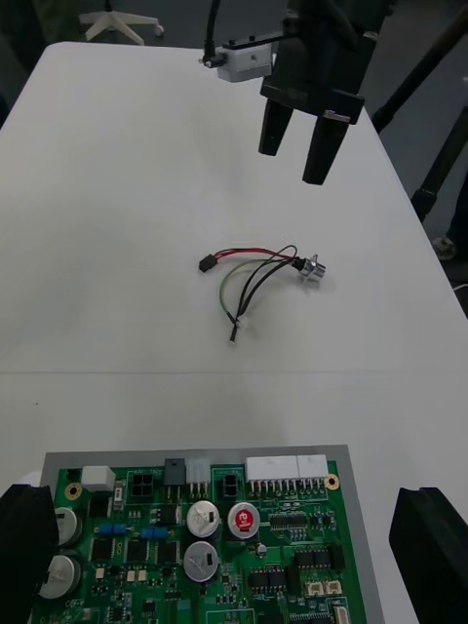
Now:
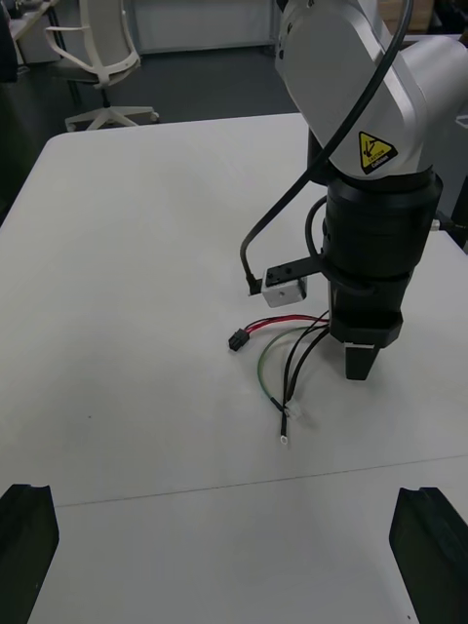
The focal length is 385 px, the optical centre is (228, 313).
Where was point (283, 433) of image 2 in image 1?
[232, 340]
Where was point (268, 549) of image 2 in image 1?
[207, 418]
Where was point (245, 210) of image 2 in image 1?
[231, 148]
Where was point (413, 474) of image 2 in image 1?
[327, 379]
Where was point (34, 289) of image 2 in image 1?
[31, 198]
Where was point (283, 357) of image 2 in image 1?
[242, 281]
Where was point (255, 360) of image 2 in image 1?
[219, 281]
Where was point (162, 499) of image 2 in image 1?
[130, 377]
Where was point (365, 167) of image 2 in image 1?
moved
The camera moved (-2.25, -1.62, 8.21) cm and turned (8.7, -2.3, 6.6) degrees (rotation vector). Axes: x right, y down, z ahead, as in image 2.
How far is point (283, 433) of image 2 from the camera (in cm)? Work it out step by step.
Match in image 1: (232, 340)
Lens distortion: small
Corrected for the turn = (232, 340) rotated by (-8.7, 2.3, -6.6) degrees = (254, 398)
Disparity in y = 398 - 433 = -35 px
Pixels from centre = 398 - 313 = 85 px
Depth = (focal length * move down - pixels from centre * move ahead) / disparity = (385 * (-1.62) - 85 * 8.21) / (-35) = (-623.7 - 697.85) / (-35) = -1321.55 / (-35) = 37.8 cm
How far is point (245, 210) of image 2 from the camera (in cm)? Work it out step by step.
Match in image 1: (231, 148)
Lens distortion: small
Corrected for the turn = (231, 148) rotated by (-8.7, 2.3, -6.6) degrees = (231, 213)
Disparity in x = 231 - 245 = -14 px
Pixels from centre = 231 - 228 = 3 px
Depth = (focal length * move right - pixels from centre * move ahead) / disparity = (385 * (-2.25) - 3 * 8.21) / (-14) = (-866.25 - 24.63) / (-14) = -890.88 / (-14) = 63.6 cm
